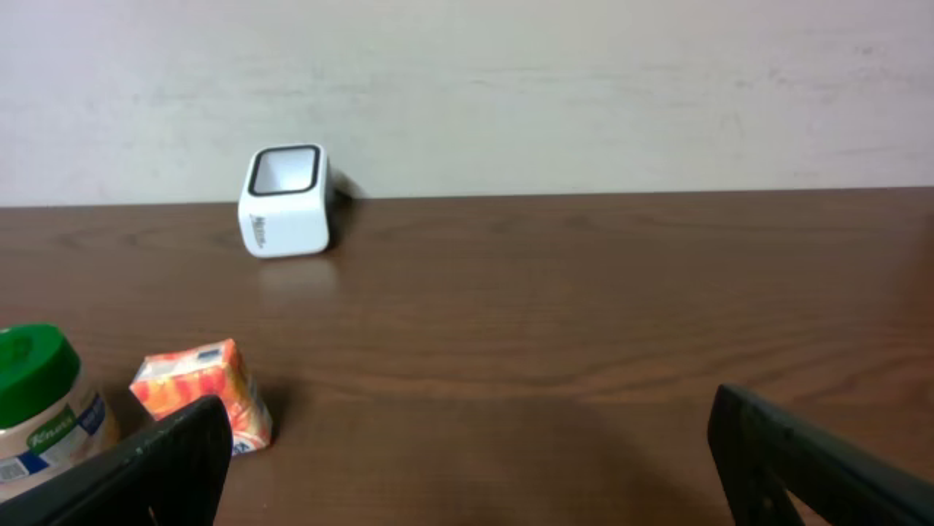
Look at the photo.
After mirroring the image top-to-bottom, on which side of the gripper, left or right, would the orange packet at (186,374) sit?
left
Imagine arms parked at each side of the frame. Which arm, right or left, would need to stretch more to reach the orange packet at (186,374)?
right
